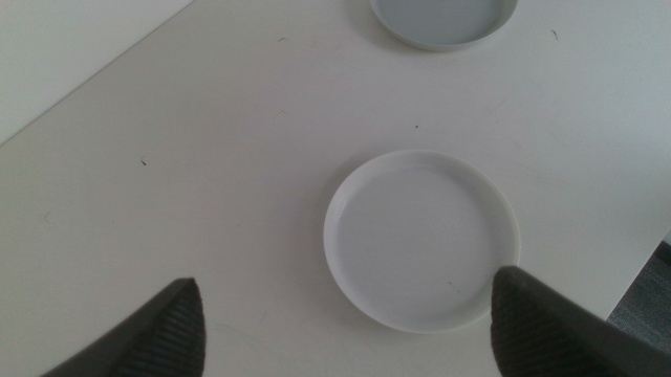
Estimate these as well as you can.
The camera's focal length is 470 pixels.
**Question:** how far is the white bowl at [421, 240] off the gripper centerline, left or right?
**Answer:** 8.1 centimetres right

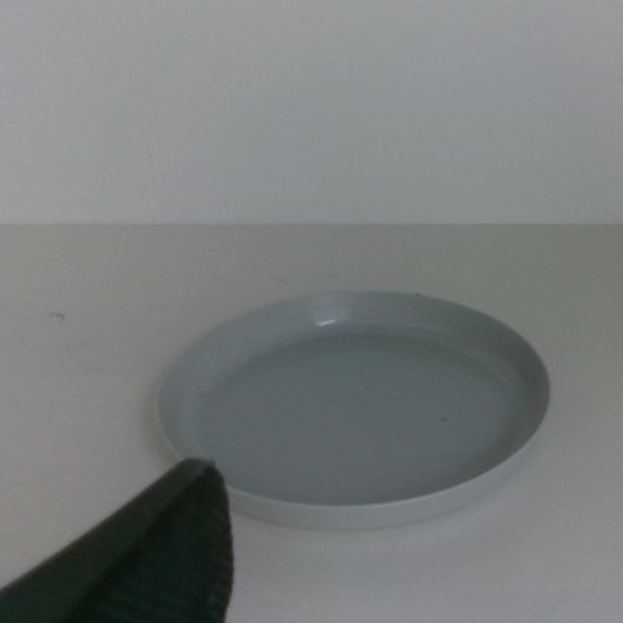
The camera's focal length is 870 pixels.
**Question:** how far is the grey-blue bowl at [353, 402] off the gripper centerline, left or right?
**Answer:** 5.5 centimetres left

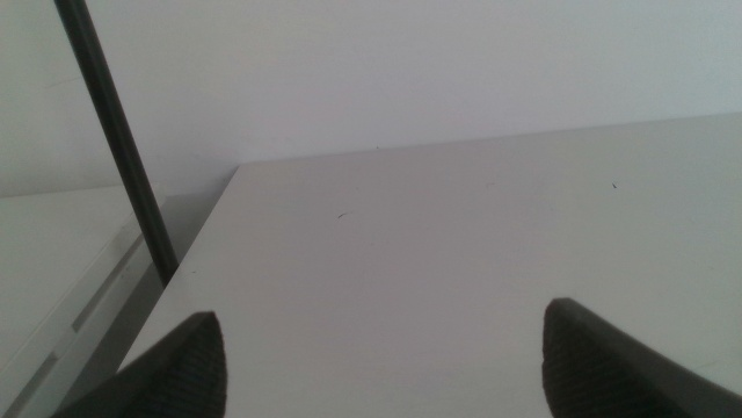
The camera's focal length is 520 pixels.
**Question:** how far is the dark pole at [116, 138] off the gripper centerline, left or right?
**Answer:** 20.7 centimetres left

